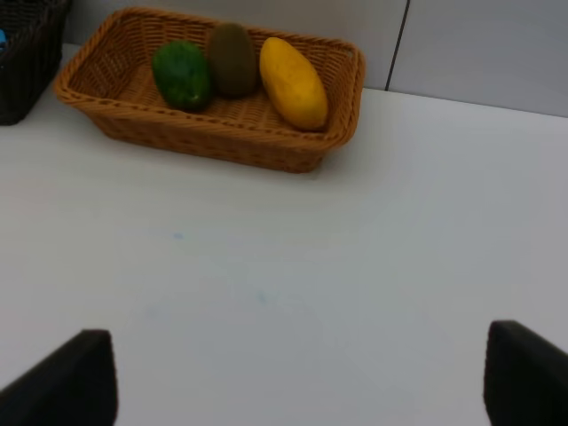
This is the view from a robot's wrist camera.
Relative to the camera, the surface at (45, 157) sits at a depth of 551 millimetres.
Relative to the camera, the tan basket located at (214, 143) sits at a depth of 540 millimetres.
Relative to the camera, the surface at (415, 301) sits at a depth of 468 millimetres.
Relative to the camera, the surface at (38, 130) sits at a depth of 578 millimetres.
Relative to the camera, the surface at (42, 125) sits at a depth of 583 millimetres.
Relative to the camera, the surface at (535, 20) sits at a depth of 589 millimetres.
